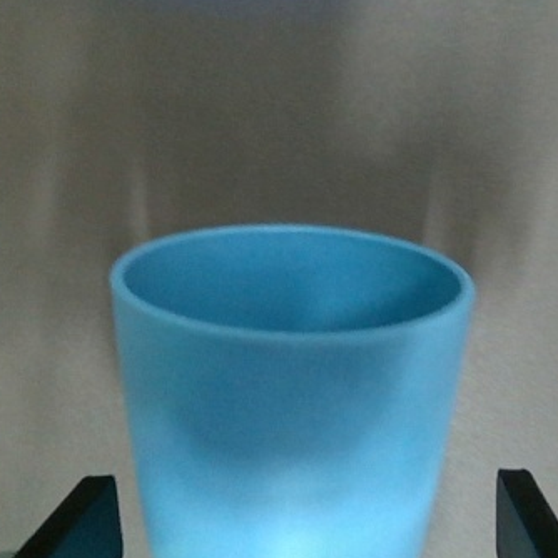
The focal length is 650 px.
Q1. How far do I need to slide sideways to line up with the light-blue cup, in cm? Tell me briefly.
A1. About 0.1 centimetres to the left.

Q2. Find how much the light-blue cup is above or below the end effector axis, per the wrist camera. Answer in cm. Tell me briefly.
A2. Nudge it 5.0 centimetres up.

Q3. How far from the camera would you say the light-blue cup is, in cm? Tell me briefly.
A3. It's roughly 12.0 centimetres from the lens.

